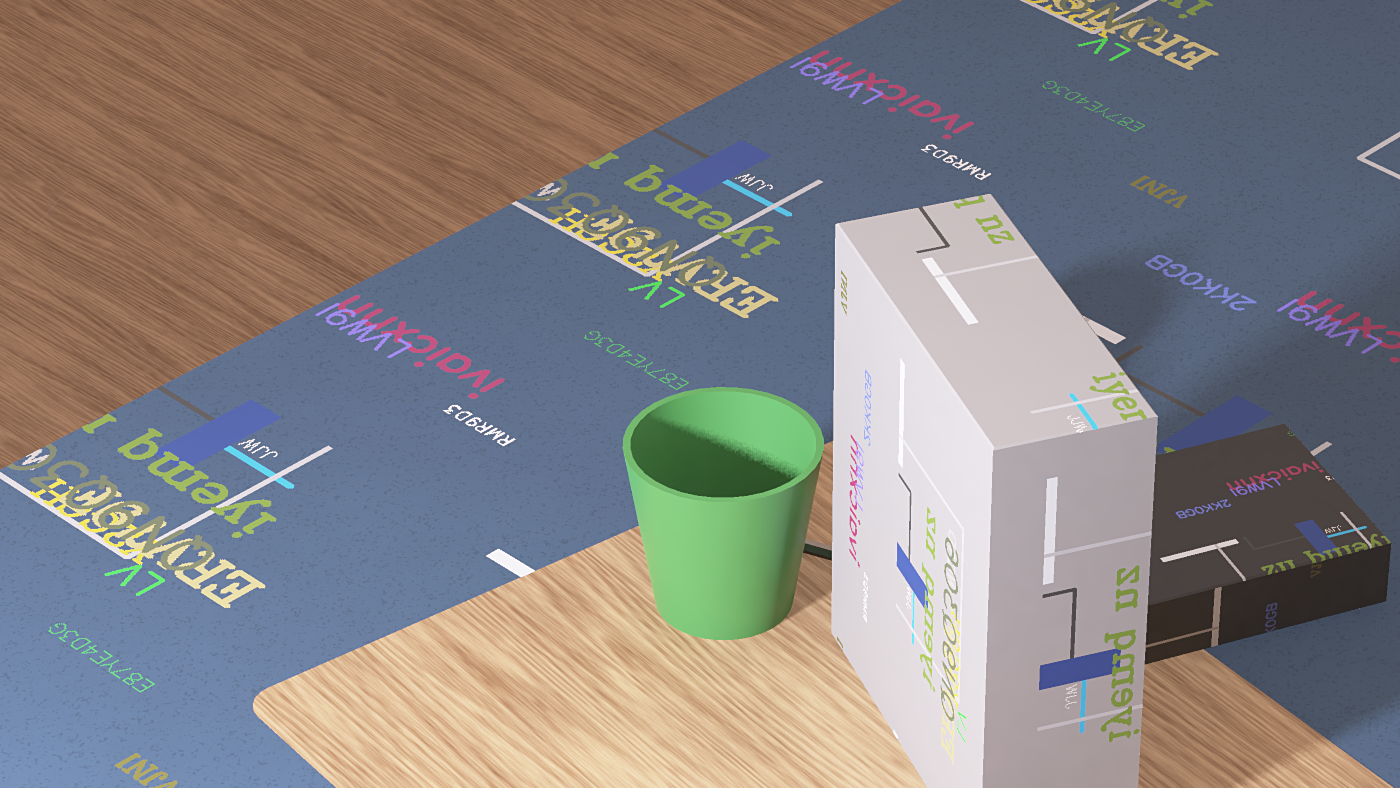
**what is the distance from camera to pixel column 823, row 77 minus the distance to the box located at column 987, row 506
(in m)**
Depth difference is 0.57 m.

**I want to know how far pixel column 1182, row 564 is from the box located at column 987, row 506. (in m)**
My estimate is 0.22 m.

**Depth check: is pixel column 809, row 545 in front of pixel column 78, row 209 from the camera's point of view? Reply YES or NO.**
YES

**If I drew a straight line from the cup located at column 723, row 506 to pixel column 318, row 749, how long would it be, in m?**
roughly 0.18 m

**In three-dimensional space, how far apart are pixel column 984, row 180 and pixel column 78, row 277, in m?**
That's roughly 1.31 m.

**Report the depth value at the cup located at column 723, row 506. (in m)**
Roughly 1.99 m from the viewpoint.

